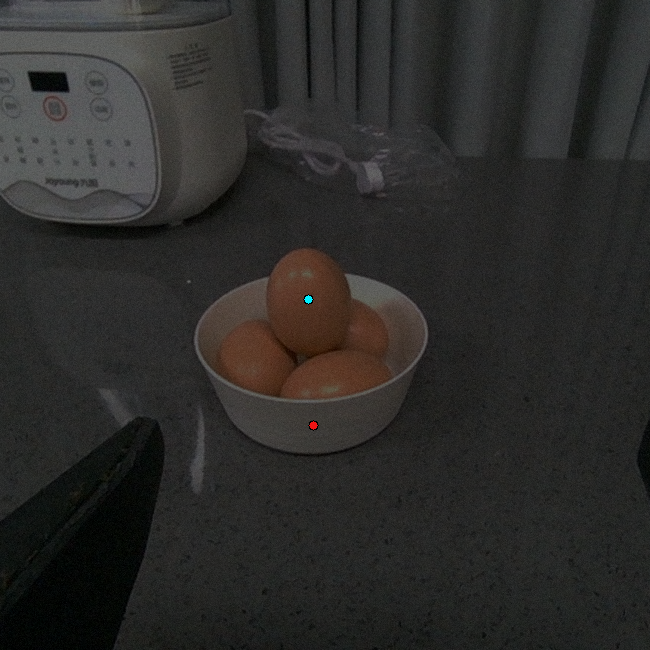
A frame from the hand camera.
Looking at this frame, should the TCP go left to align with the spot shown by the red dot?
Yes.
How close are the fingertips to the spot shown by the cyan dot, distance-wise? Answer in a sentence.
Distance from the claw tips to the spot shown by the cyan dot is estimated at 190 mm.
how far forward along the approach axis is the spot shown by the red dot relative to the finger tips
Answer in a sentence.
The fingertips would draw level with the spot shown by the red dot after a forward move of 131 mm.
